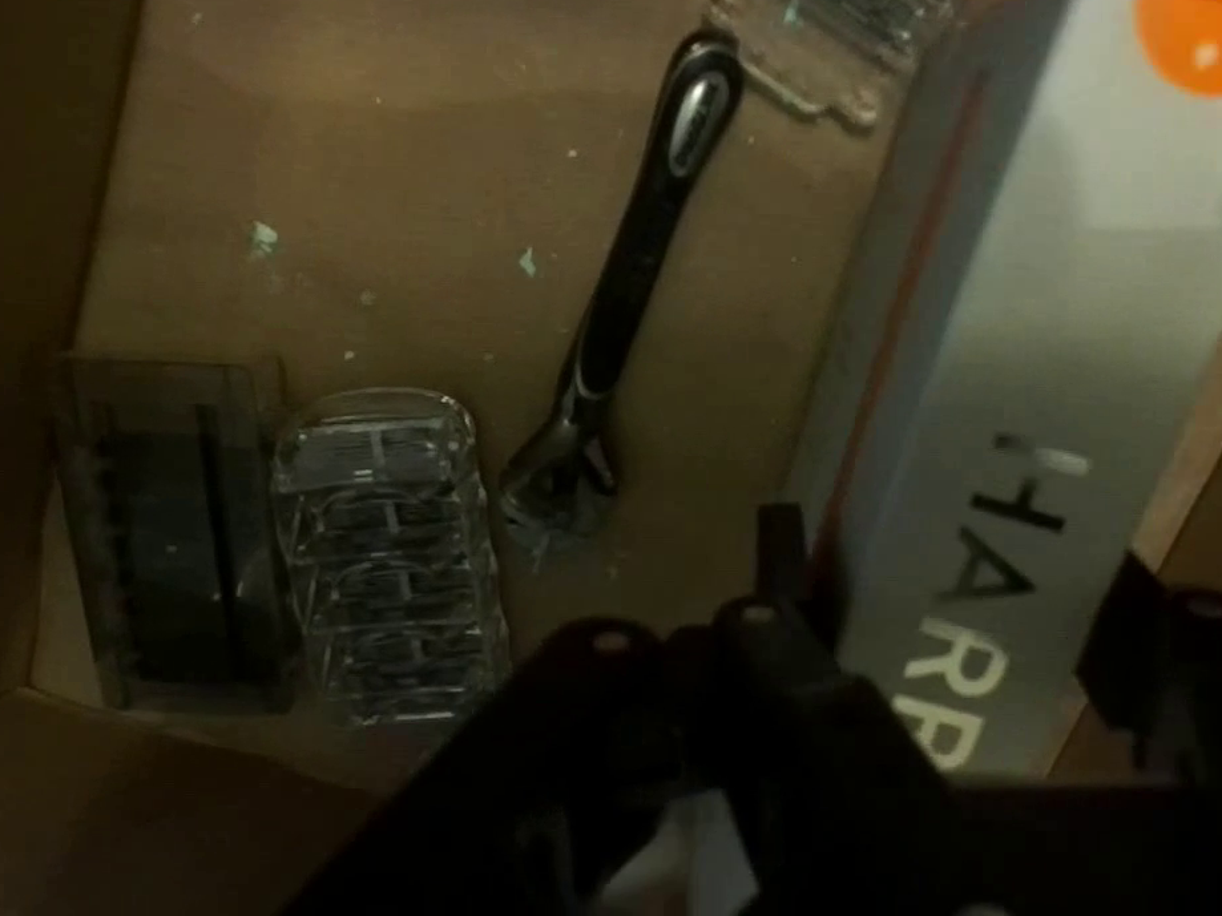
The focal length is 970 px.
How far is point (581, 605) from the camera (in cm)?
26.1
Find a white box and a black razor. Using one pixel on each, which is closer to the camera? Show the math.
White box: pixel (1095, 291), depth ≈ 12.4 cm
Black razor: pixel (629, 263), depth ≈ 22.4 cm
Compare the depths: 12.4 < 22.4
Closer: white box
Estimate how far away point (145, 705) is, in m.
0.25
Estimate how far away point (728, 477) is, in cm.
25.0
